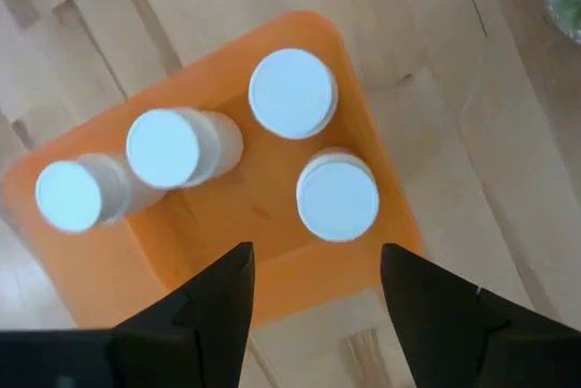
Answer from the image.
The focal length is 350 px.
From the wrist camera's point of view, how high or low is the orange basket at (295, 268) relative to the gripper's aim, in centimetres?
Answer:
down 7.2
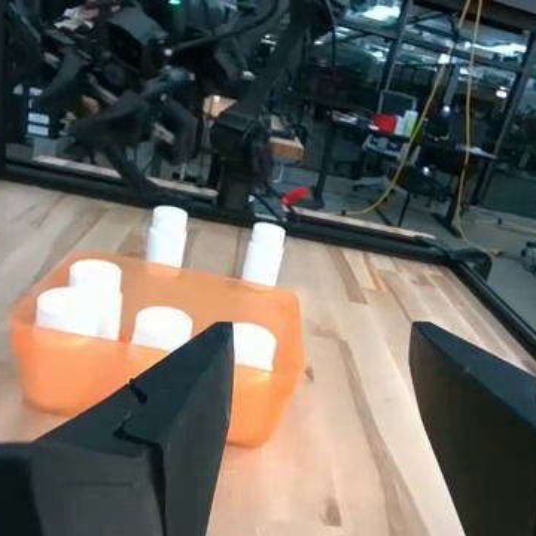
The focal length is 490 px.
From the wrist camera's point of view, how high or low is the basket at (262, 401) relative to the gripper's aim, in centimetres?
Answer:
down 13.1
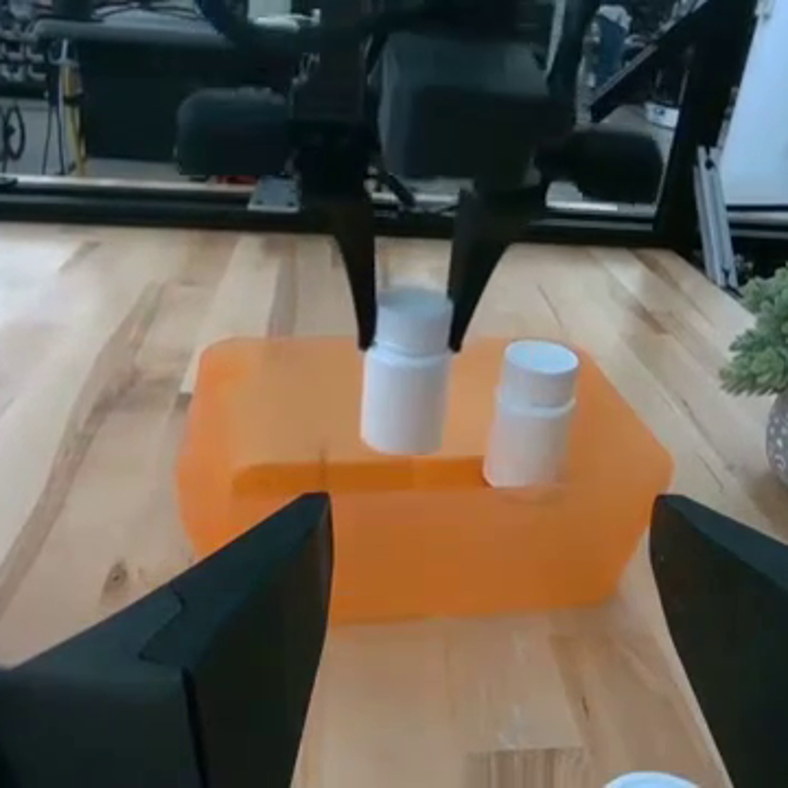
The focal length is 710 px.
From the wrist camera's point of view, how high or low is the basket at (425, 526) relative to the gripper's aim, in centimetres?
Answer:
down 7.6
